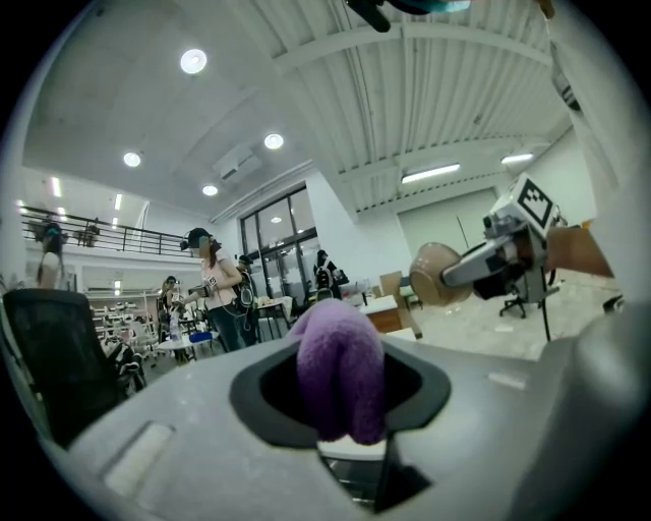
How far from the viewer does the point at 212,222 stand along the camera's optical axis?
553.4 centimetres

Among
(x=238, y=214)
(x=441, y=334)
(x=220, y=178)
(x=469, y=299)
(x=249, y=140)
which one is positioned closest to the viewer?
(x=441, y=334)

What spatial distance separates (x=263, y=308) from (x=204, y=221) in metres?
5.67

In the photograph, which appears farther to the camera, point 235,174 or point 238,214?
point 238,214

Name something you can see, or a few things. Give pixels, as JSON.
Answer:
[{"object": "bunched purple cloth", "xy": [339, 360]}]

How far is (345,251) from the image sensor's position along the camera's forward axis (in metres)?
4.41

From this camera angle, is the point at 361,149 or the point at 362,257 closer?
the point at 361,149

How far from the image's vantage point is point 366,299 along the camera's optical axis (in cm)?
207.4

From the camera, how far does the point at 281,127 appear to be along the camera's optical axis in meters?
3.38

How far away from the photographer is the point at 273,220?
5.50 meters

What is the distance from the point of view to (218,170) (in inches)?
153.57

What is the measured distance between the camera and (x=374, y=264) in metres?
4.20

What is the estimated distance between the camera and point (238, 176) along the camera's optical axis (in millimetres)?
4586

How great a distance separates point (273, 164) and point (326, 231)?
3.12 meters

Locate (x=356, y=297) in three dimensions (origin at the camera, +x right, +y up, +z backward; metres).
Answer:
(0.545, -0.947, -3.523)

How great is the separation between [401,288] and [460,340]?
207.9 centimetres

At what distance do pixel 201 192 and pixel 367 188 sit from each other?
5898 mm

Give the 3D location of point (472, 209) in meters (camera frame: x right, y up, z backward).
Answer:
(4.219, 1.473, -3.595)
